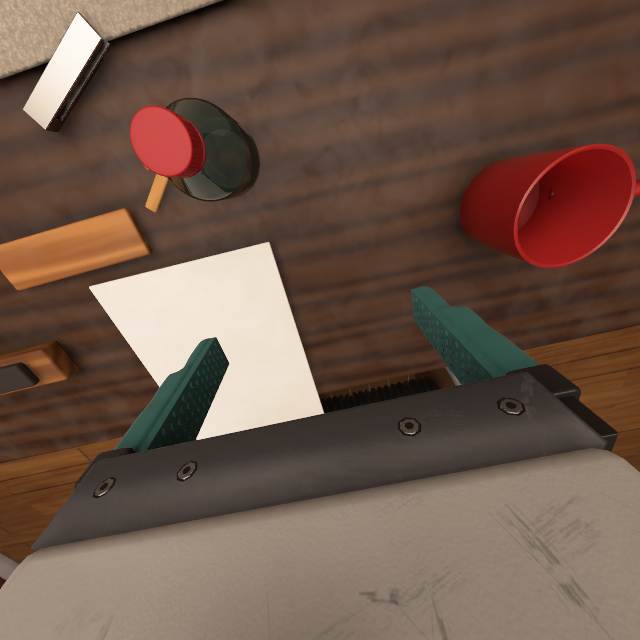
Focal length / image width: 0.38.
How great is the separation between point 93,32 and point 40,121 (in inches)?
3.51

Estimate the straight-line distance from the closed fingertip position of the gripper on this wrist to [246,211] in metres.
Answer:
0.198

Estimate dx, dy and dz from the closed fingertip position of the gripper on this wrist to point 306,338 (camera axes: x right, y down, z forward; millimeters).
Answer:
(-15, 20, 212)

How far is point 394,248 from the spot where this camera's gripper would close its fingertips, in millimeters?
204

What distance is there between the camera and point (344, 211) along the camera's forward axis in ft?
0.958

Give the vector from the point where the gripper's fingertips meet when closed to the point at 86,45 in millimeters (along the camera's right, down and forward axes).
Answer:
(-184, -225, 61)

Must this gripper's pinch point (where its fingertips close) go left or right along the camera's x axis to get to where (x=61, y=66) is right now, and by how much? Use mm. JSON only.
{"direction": "left", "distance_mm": 210}

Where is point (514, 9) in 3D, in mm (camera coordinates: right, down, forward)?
(163, -261, 224)

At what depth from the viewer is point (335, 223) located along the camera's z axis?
0.975 feet

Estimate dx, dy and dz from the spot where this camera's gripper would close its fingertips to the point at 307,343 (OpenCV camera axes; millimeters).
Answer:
(-14, 28, 216)

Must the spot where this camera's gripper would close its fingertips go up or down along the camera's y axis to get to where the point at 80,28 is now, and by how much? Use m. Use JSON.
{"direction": "up", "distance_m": 0.234}

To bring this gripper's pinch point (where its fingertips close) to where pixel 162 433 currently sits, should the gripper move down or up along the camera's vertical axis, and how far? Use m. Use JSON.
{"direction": "down", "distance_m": 0.036}

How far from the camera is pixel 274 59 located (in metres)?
0.233

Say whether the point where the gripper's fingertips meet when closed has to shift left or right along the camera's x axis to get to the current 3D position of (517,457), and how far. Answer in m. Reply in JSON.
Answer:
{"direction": "right", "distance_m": 0.037}

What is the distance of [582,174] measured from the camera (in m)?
0.232

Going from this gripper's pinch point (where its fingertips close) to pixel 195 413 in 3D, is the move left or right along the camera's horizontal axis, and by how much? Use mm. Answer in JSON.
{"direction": "left", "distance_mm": 51}

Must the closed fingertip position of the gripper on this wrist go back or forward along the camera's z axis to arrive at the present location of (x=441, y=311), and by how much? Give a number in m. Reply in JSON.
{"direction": "back", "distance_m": 0.037}

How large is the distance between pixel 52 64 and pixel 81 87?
1.9 centimetres

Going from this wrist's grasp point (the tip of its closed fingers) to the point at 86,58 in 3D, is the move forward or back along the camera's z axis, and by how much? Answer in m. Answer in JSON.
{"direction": "forward", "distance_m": 0.065}
